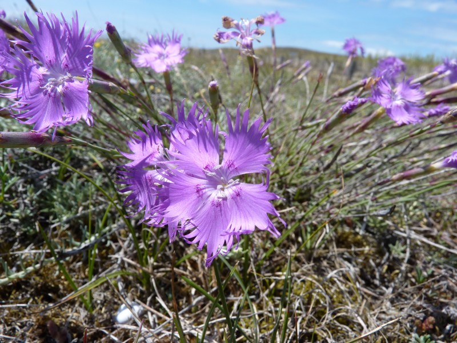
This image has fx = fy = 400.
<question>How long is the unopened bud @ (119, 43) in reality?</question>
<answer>0.016 meters</answer>
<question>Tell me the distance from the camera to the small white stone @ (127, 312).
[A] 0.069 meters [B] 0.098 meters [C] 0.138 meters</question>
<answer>[C] 0.138 meters</answer>
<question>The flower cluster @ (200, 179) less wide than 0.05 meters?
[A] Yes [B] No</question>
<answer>[A] Yes</answer>
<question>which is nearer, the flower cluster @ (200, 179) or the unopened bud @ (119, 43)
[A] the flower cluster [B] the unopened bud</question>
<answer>[A] the flower cluster</answer>
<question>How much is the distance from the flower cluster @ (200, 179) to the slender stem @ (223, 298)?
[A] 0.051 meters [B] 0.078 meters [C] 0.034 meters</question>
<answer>[C] 0.034 meters</answer>
